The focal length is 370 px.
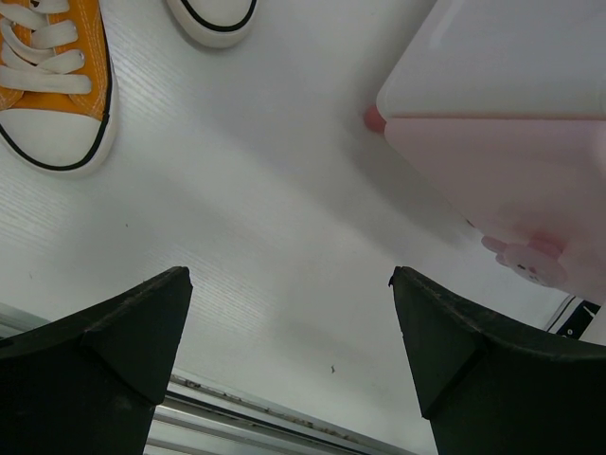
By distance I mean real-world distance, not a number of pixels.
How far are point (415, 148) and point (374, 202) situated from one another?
0.16 meters

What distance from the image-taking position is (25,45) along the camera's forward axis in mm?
228

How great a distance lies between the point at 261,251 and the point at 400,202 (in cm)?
18.6

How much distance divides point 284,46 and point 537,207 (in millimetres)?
258

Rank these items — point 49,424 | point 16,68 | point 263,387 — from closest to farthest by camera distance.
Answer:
1. point 49,424
2. point 16,68
3. point 263,387

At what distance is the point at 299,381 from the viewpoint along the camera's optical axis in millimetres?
471

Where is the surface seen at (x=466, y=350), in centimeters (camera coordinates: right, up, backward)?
(3.7, -2.7, -8.4)

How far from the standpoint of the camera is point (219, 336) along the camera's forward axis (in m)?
0.40

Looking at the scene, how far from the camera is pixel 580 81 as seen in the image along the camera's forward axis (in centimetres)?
16.9

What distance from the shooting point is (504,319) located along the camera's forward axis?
8.8 cm

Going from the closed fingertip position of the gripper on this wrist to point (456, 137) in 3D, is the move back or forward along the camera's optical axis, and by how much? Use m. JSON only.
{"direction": "forward", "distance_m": 0.094}

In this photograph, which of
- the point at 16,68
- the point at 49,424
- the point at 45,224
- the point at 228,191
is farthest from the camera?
the point at 228,191

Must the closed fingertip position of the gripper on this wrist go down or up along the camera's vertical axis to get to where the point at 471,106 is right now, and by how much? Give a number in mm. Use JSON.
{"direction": "up", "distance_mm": 94}

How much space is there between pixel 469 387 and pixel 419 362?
3.7 centimetres

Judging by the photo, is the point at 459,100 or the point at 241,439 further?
the point at 241,439

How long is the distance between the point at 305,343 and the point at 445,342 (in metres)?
0.38

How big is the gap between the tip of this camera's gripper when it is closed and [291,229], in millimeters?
258

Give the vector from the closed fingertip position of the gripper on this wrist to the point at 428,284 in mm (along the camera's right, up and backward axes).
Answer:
(45, 0, 31)

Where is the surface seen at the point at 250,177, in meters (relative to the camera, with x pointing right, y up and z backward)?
(-0.055, 0.055, -0.371)

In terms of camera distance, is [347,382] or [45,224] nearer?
[45,224]

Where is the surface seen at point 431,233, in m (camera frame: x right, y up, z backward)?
(0.170, -0.001, -0.501)

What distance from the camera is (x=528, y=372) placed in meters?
0.06

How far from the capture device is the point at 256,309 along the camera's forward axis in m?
0.41

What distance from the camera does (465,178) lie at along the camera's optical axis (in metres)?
0.28

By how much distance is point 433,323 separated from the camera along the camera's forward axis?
0.345 ft

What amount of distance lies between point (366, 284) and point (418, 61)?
27.9cm
